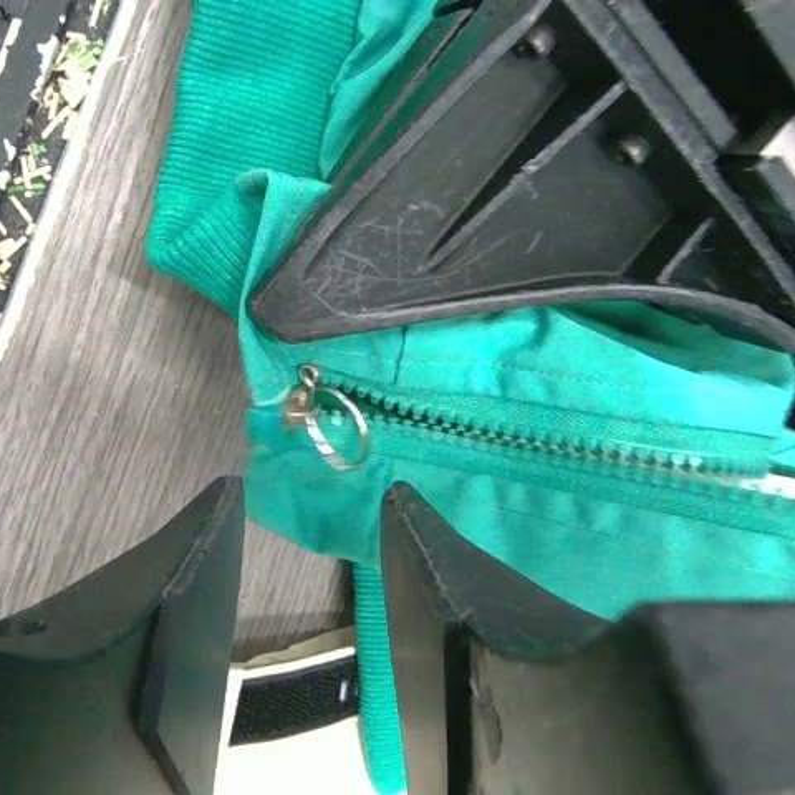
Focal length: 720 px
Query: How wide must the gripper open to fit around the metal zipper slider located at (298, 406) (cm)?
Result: 1.3cm, roughly.
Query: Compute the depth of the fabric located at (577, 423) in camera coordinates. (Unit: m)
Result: I'd estimate 0.144m.
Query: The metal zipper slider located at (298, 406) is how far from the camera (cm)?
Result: Approximately 15.7cm.
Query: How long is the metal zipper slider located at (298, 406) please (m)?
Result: About 0.022m, I think.
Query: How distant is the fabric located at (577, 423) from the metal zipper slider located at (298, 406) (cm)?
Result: Straight line: 5.8cm.
